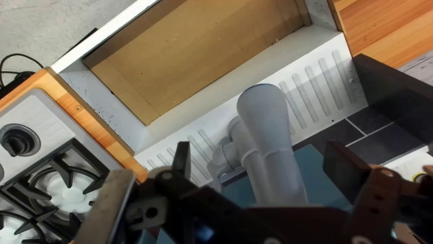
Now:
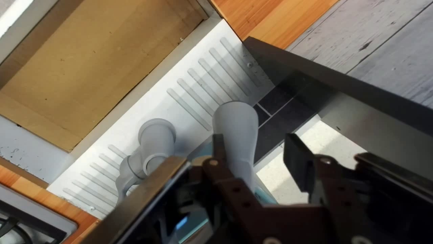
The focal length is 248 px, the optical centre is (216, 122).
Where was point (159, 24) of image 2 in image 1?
[261, 23]
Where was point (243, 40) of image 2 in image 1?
[353, 55]
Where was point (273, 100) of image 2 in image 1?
[367, 120]
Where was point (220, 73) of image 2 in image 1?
[320, 83]
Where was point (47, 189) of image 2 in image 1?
[134, 157]
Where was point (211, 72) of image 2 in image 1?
[313, 80]
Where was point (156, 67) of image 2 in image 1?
[245, 62]
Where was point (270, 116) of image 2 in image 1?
[364, 134]
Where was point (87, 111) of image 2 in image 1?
[173, 91]
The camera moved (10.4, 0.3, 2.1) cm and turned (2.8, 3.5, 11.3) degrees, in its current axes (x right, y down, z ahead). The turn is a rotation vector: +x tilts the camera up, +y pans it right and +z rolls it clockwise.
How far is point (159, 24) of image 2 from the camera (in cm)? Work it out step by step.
Match in image 1: (261, 23)
Lens distortion: small
Corrected for the turn = (261, 23) rotated by (-2.8, -3.5, -11.3) degrees = (226, 32)
Shift in x = 226 - 159 = 67 px
Pixels from centre = 226 - 216 = 10 px
Depth = (focal length * move right - pixels from centre * move ahead) / shift = (248 * 10.4 - 10 * 2.1) / 67 = (2579.2 - 21) / 67 = 2558.2 / 67 = 38.2 cm
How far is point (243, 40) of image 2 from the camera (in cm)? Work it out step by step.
Match in image 1: (353, 55)
Lens distortion: small
Corrected for the turn = (353, 55) rotated by (-2.8, -3.5, -11.3) degrees = (318, 47)
Shift in x = 318 - 243 = 75 px
Pixels from centre = 318 - 216 = 102 px
Depth = (focal length * move right - pixels from centre * move ahead) / shift = (248 * 10.4 - 102 * 2.1) / 75 = (2579.2 - 214.2) / 75 = 2365 / 75 = 31.5 cm
